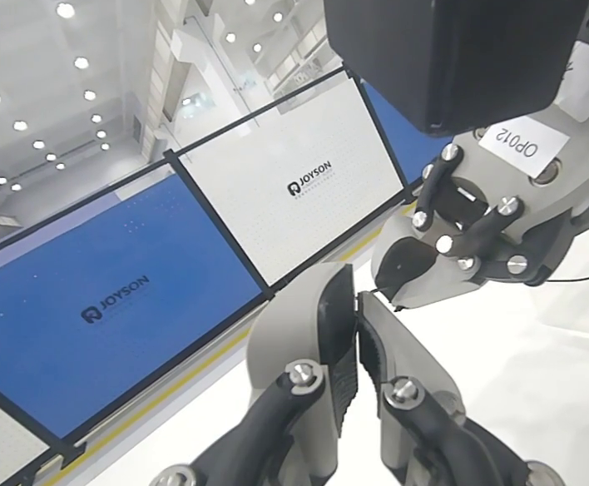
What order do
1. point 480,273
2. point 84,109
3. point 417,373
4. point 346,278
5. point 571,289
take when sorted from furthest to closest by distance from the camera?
point 84,109, point 571,289, point 480,273, point 346,278, point 417,373

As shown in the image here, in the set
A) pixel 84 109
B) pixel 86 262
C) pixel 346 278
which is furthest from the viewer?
pixel 84 109

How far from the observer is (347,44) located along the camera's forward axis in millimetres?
113

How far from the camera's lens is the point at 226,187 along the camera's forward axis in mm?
2644

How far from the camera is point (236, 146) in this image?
2636mm

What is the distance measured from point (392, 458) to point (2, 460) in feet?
10.46

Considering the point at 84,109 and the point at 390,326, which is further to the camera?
the point at 84,109

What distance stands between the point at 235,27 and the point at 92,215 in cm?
343.6

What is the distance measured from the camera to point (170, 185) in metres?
2.60

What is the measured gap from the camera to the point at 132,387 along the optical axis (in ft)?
8.90

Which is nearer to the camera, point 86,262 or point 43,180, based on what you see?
point 86,262

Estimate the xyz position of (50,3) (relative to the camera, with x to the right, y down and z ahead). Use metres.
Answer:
(-2.385, -2.348, 4.542)

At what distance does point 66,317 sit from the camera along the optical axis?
2.60 metres

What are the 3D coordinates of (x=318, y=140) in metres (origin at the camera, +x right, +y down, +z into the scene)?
(0.189, -0.708, 2.750)

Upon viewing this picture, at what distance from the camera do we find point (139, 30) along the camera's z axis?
210.39 inches

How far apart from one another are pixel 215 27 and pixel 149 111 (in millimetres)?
1671

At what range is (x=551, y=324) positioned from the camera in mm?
280

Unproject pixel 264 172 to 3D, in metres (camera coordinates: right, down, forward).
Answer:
(-0.185, -0.461, 2.693)

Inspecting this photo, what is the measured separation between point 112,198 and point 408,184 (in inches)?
82.06

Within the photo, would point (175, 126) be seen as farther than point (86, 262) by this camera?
Yes

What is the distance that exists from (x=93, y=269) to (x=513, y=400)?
2.77 meters

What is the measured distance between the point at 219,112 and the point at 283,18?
1.43 meters

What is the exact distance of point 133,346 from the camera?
269.5 centimetres
